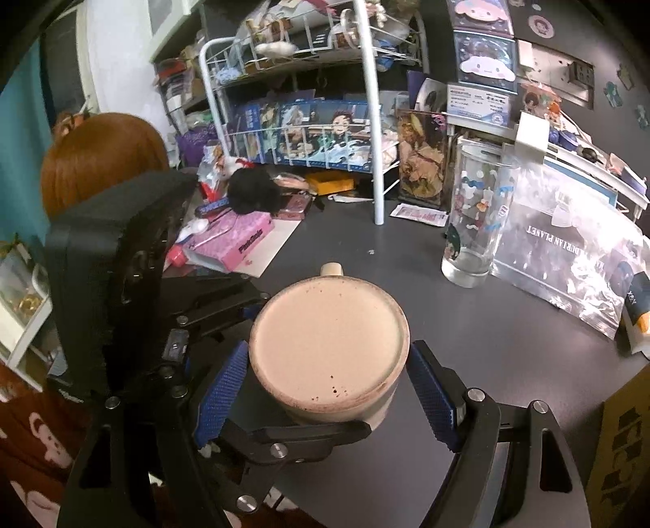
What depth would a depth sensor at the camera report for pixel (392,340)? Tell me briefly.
Approximately 11.0 centimeters.
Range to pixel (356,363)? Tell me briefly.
10.4 centimeters.
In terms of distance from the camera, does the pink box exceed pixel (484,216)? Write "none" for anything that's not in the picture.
yep
